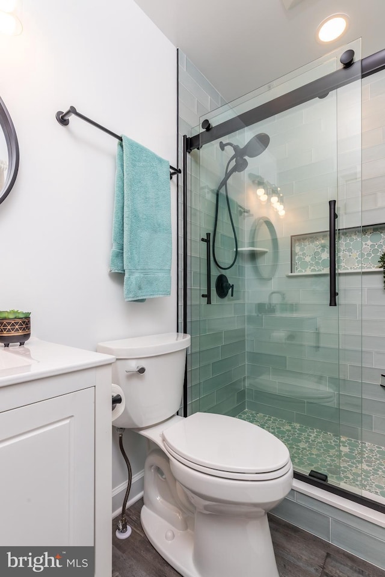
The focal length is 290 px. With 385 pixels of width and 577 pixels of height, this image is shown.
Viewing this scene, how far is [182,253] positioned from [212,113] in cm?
88

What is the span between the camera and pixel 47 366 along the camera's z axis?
2.03 ft

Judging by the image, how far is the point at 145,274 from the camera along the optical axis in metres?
1.33

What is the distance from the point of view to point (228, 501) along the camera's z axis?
2.82ft

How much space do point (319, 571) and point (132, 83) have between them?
7.28 ft

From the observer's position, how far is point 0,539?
53cm

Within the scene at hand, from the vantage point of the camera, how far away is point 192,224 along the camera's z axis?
180 centimetres

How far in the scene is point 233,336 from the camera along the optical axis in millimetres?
1879

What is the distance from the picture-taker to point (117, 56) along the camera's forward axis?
4.51 feet

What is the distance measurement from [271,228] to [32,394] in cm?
148

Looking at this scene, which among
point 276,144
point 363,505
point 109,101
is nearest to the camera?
point 363,505

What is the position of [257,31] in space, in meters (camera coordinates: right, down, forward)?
(0.37, -1.46, 1.64)

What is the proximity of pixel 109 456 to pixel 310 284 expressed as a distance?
1212 millimetres

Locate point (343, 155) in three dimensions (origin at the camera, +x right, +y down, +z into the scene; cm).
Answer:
(69, -61, 132)

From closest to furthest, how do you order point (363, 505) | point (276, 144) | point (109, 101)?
point (363, 505)
point (109, 101)
point (276, 144)

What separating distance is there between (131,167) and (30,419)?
1092 millimetres

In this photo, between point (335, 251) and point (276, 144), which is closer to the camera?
point (335, 251)

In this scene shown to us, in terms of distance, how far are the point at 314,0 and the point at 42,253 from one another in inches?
71.2

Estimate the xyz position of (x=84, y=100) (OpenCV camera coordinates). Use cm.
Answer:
(-46, -79, 122)

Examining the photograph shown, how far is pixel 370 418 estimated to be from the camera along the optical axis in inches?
71.4

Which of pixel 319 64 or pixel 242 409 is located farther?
pixel 242 409

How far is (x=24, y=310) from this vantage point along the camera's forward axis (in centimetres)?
100
